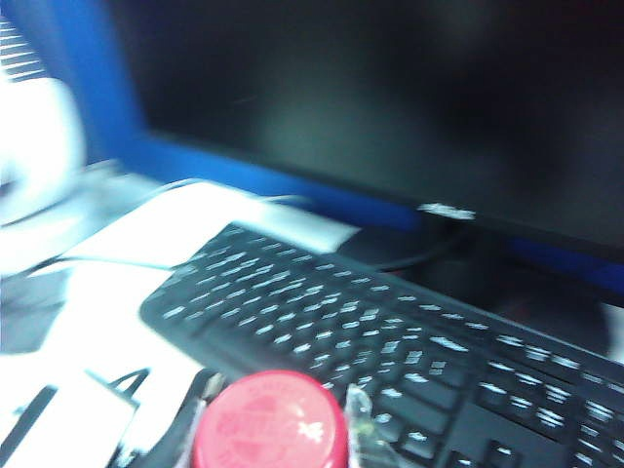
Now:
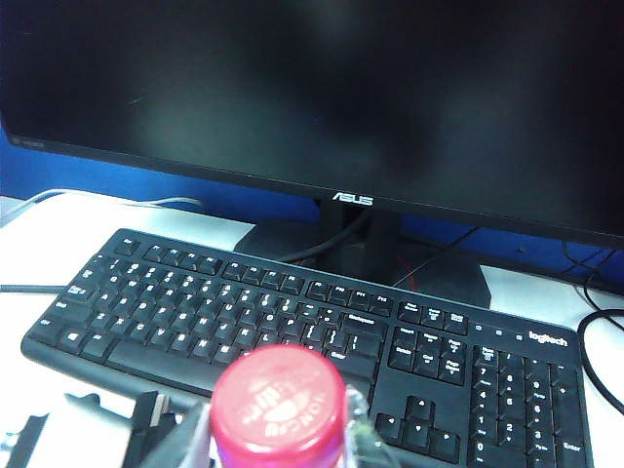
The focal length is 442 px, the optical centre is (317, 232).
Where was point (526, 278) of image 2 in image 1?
out of view
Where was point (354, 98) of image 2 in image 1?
[460, 102]
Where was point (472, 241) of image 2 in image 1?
[606, 277]
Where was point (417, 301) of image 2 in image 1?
[521, 336]
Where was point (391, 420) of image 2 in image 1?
[465, 462]
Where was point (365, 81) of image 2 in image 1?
[474, 83]
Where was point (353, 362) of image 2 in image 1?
[432, 389]
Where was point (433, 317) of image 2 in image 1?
[537, 357]
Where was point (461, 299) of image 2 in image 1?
[576, 342]
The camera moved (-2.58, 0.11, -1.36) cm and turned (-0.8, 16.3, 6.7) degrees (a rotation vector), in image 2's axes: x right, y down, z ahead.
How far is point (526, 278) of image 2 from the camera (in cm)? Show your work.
In image 1: out of view, so can't triangulate
Depth by eye ~ 48.4 cm
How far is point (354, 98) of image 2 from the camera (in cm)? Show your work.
In image 1: (460, 102)
Lens distortion: small
Without the rotation = (460, 102) rotated by (0.8, -16.3, -6.7) degrees = (315, 93)
Shift in x = 315 - 354 = -39 px
Pixels from centre = 315 - 317 = -2 px
Depth = (focal length * move right - pixels from centre * move ahead) / shift = (442 * (-2.58) - (-2) * (-1.36)) / (-39) = (-1140.36 - 2.72) / (-39) = -1143.08 / (-39) = 29.3 cm
